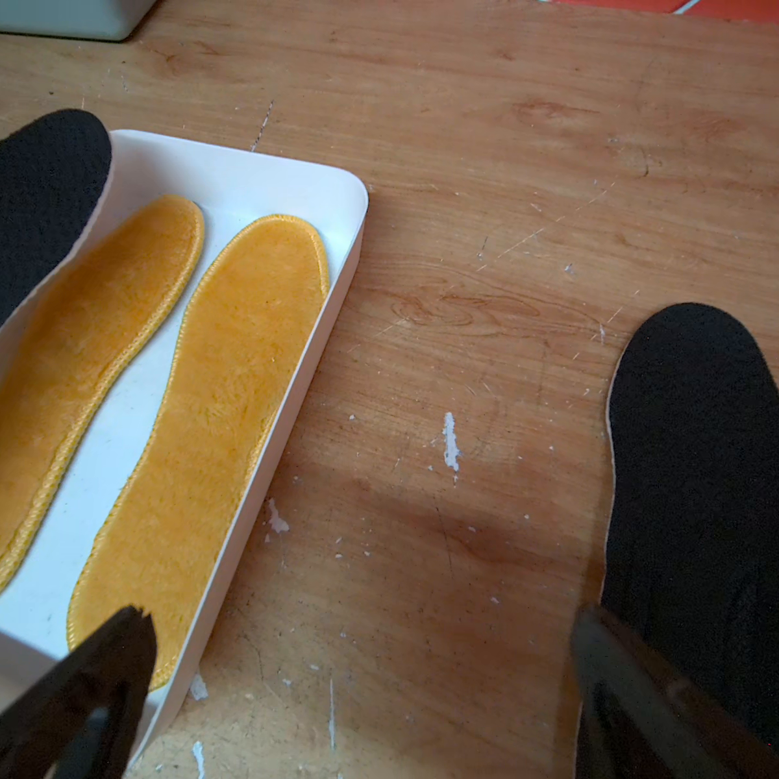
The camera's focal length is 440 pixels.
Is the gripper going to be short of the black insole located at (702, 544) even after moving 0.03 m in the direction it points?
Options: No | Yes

Yes

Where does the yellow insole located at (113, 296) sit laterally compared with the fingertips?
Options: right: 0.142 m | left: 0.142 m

left: 0.142 m

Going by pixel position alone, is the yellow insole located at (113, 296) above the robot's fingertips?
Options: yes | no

yes

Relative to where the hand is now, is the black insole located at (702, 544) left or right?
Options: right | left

right

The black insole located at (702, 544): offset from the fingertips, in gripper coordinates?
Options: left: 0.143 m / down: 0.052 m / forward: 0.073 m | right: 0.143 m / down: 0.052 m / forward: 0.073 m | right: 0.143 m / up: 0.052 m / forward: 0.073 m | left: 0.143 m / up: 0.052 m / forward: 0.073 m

right: 0.143 m / down: 0.052 m / forward: 0.073 m

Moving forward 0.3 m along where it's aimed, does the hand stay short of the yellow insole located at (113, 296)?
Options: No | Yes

No

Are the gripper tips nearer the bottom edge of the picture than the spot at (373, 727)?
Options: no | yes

no

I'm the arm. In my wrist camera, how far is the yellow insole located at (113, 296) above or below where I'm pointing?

up: 0.016 m

